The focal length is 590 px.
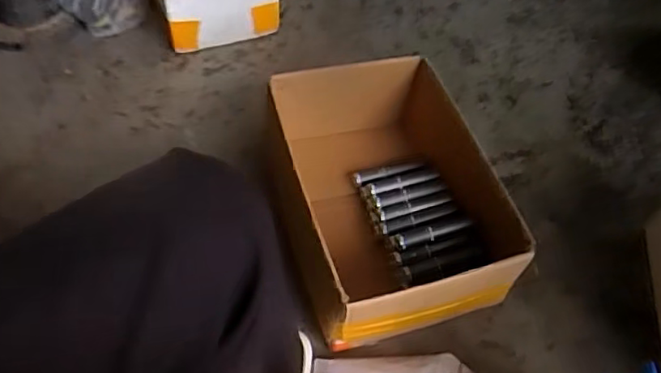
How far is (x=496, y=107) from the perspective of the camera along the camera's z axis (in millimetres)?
1195

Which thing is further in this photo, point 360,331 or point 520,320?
point 520,320

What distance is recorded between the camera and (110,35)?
1.234m

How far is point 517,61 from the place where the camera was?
4.232ft

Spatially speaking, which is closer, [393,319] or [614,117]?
[393,319]

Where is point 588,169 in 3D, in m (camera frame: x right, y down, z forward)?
(0.480, -0.031, 1.106)

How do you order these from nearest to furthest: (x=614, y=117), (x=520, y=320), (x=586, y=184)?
(x=520, y=320) → (x=586, y=184) → (x=614, y=117)

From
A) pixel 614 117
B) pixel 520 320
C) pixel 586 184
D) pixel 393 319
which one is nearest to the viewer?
pixel 393 319

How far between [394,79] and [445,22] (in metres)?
0.416

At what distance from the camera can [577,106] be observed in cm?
120.9

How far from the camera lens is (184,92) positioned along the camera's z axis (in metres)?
1.165

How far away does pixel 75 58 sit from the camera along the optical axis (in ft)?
3.888

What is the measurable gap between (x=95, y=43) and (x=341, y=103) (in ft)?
1.804

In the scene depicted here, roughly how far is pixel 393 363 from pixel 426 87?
479 millimetres

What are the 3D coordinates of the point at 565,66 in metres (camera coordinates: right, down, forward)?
(0.505, -0.258, 1.281)

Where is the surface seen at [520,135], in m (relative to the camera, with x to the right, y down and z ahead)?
(0.368, -0.100, 1.151)

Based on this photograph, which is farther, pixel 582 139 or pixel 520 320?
pixel 582 139

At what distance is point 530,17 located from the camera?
4.567 ft

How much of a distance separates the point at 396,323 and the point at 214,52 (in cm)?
70.9

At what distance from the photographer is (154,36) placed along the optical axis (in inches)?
49.14

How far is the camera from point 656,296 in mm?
894

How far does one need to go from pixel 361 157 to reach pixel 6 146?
2.103 feet

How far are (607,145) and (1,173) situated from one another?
1.111 metres
